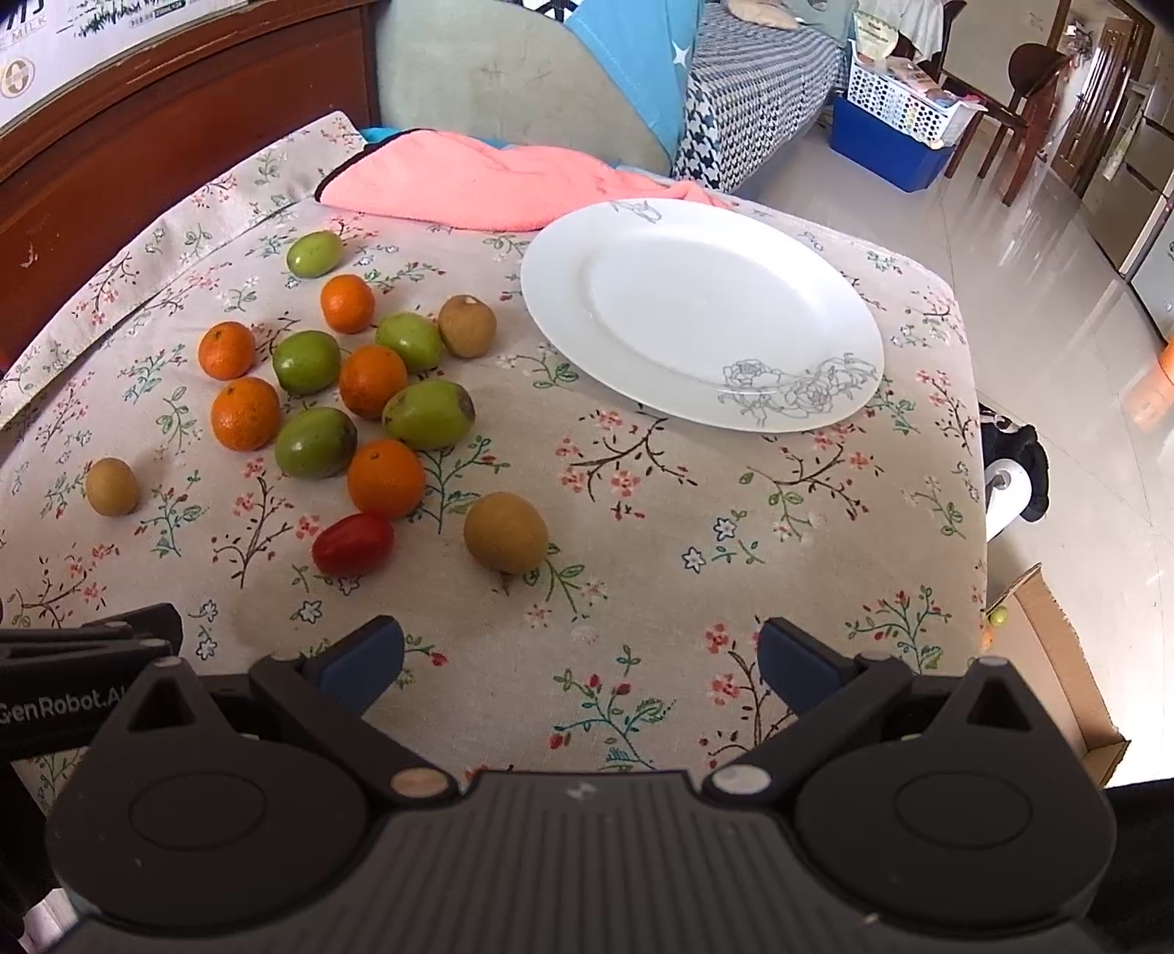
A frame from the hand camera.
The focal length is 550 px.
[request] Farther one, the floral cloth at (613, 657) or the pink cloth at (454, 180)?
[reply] the pink cloth
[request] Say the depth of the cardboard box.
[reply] roughly 53.2cm
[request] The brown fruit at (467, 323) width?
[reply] roughly 2.8cm
